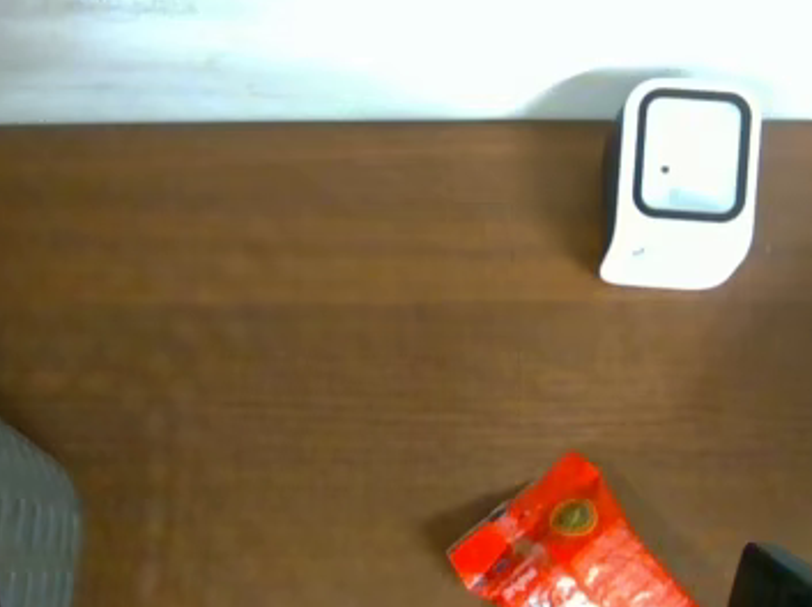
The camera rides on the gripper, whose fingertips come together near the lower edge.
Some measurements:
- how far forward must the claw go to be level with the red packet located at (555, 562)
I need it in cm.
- 27.3cm
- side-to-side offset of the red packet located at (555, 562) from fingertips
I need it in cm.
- right: 11.3cm
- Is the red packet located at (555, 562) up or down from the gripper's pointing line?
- down
